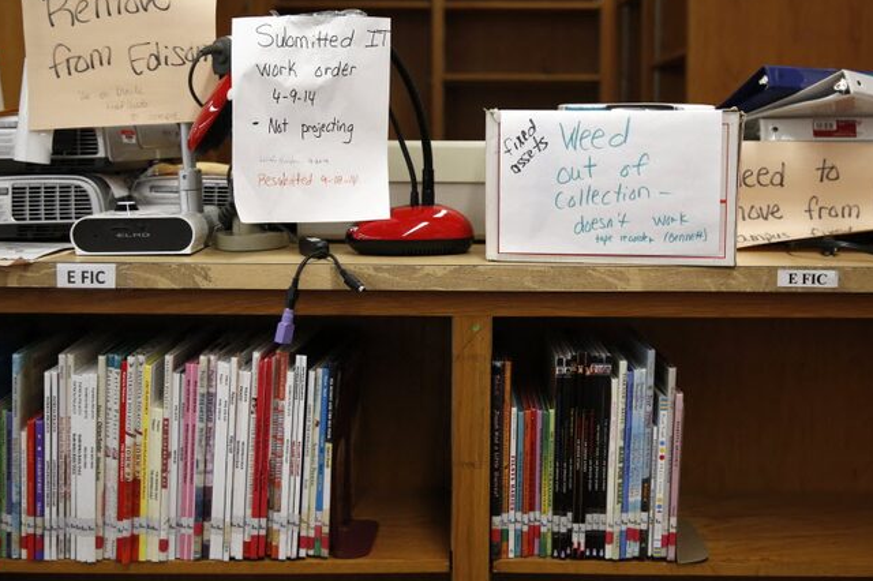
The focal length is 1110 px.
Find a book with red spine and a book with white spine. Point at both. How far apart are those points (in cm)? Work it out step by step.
Book with red spine: pixel (254, 463), depth ≈ 148.8 cm
Book with white spine: pixel (173, 437), depth ≈ 148.5 cm
Difference across the image ≈ 11.3 cm
Depth difference = 148.8 - 148.5 = 0.3 cm
Distance = √(difference across the image² + depth difference²) = √(11.3² + 0.3²) = 11.3 cm
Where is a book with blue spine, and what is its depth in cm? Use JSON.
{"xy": [21, 413], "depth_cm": 150.1}
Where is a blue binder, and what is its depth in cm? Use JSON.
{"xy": [791, 83], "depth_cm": 157.2}
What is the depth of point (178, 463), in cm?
149.0
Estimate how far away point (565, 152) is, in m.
1.432
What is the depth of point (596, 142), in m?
1.428
